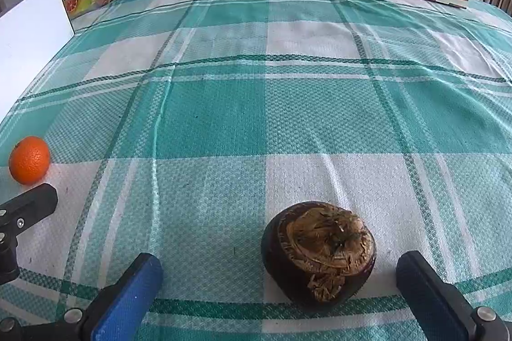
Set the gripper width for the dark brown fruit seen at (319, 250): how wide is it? approximately 1.5 inches
